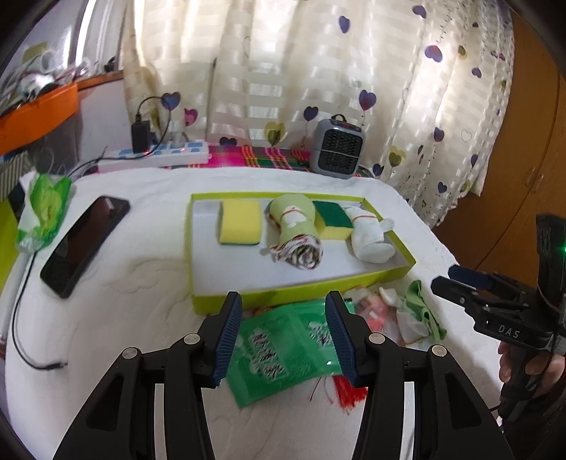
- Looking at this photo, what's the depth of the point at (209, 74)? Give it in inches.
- 14 in
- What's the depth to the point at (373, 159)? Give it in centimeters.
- 61 cm
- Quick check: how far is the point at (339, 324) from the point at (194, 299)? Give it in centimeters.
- 12 cm
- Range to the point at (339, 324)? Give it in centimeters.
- 9 cm
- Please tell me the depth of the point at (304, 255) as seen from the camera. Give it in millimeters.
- 231 mm
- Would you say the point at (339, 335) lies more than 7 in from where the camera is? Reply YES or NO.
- NO
